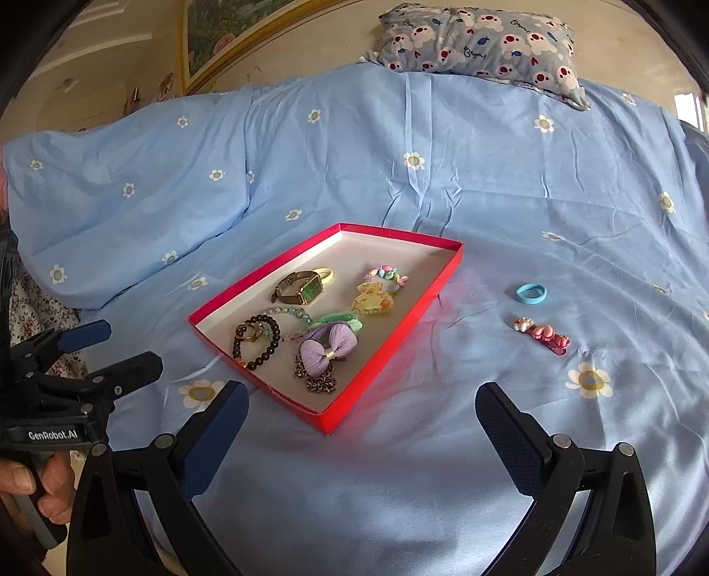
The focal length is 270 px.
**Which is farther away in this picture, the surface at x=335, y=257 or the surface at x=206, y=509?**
the surface at x=335, y=257

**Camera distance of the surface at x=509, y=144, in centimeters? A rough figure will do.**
approx. 44 centimeters

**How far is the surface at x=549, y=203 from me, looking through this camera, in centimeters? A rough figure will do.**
approx. 41 centimeters

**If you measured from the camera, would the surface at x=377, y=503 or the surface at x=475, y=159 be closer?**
the surface at x=377, y=503

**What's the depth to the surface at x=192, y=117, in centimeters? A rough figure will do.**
approx. 66 centimeters

